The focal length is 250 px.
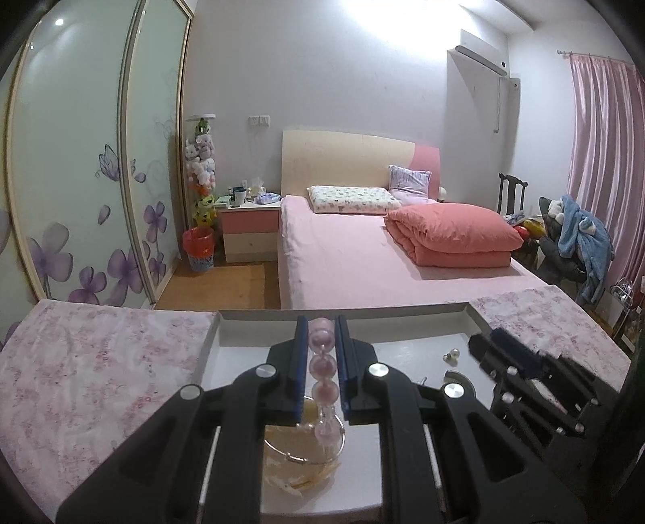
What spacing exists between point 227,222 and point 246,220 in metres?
0.15

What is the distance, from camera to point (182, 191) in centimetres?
181.0

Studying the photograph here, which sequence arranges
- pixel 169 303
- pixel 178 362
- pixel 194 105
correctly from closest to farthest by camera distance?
pixel 178 362 < pixel 169 303 < pixel 194 105

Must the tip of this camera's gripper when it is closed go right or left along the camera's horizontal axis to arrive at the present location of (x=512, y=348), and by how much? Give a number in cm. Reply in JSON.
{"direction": "right", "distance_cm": 14.1}

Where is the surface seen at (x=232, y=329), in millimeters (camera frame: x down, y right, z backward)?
(75, -101, -263)

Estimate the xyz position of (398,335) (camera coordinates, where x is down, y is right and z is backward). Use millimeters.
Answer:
(89, 95, -285)

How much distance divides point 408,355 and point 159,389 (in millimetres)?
276

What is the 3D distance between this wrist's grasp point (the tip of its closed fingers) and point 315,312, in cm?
15.0

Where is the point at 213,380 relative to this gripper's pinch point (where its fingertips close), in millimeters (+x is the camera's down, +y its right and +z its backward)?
(83, -108, -81)

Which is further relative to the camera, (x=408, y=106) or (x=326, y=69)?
(x=408, y=106)

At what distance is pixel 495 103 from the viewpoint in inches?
74.74

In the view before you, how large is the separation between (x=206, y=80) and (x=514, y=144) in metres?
3.34

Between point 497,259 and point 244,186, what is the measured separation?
194.7cm

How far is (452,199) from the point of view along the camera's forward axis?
235.3 cm

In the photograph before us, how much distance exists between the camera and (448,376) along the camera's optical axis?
0.23 meters

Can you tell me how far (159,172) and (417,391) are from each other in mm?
1905

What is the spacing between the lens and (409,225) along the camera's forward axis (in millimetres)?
1238

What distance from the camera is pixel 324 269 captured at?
3.493ft

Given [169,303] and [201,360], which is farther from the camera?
[169,303]

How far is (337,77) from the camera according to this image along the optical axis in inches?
65.67

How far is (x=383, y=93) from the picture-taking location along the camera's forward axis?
1.78m

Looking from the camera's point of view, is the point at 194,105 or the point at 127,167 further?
the point at 194,105

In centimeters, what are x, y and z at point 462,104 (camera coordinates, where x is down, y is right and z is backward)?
(-166.0, 147.5, -188.9)

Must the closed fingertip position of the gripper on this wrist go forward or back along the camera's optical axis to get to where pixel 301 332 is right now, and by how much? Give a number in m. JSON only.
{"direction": "back", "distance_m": 0.023}

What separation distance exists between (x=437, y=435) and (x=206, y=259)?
6.281 feet

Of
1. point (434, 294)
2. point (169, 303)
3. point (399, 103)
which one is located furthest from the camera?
point (399, 103)

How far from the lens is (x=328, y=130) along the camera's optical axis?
74.04 inches
